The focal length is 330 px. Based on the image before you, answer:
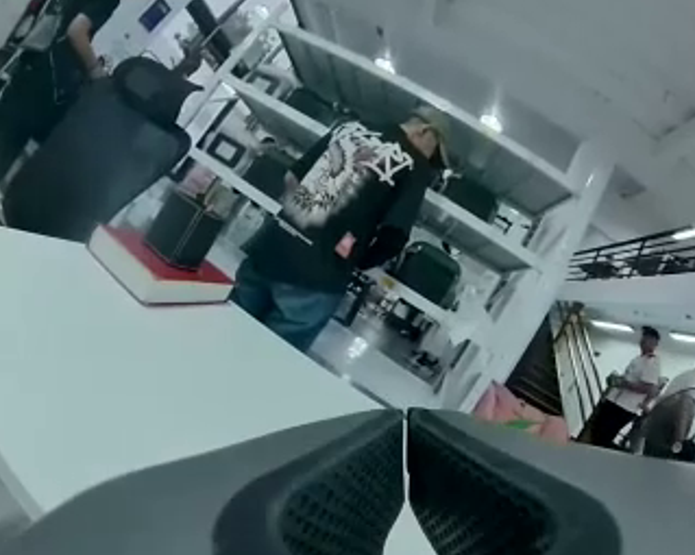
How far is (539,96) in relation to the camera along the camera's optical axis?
76.21 inches

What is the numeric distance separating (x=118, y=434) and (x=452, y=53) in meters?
2.754

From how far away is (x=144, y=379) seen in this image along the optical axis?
353mm

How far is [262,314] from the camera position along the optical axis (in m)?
1.159

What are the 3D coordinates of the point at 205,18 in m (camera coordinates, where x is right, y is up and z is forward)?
(-2.500, 4.150, 4.408)

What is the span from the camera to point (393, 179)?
105.9cm

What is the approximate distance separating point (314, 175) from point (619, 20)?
6.475 feet

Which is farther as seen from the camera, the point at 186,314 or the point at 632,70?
the point at 632,70

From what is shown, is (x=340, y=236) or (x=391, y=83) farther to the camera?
(x=391, y=83)

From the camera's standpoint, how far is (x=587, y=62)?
5.160 ft

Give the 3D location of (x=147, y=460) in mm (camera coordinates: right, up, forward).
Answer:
(-175, -157, 255)

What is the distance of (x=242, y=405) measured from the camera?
43.3 cm

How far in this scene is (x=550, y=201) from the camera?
62.42 inches

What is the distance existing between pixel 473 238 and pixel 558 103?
143.1 centimetres

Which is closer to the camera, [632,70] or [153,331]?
[153,331]

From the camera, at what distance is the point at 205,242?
0.637 meters

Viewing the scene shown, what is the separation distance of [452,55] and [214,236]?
7.790 feet
